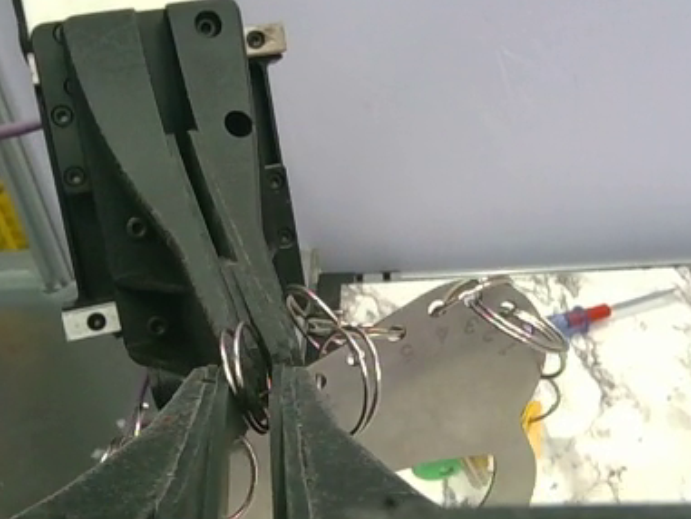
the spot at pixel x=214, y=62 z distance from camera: 20 cm
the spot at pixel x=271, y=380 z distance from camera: 15 cm
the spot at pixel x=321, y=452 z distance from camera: 9 cm
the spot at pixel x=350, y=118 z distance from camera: 71 cm
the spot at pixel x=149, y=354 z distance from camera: 20 cm
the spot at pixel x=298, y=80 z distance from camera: 69 cm
